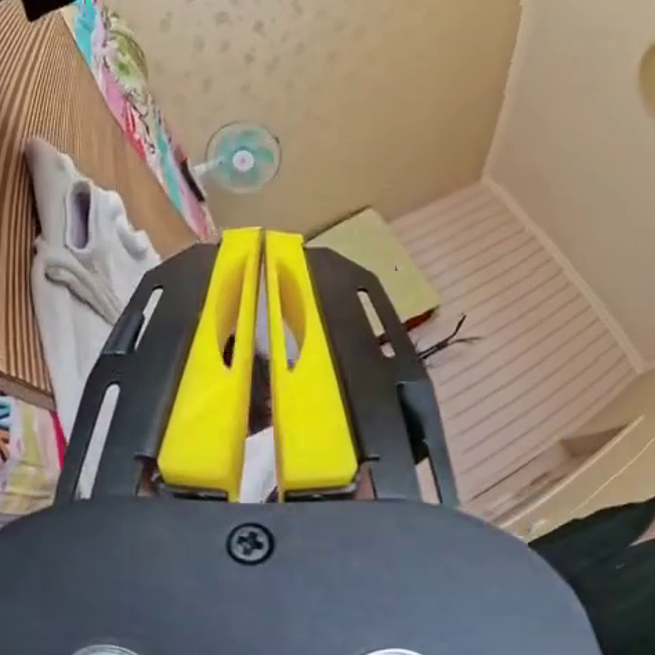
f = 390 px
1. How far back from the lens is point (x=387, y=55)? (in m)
2.027 m
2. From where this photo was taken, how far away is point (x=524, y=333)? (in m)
3.263 m
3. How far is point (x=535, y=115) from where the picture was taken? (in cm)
278.5 cm
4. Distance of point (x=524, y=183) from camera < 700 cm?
yep
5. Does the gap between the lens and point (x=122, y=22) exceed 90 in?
nope
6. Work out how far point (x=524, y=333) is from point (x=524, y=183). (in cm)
141.1 cm
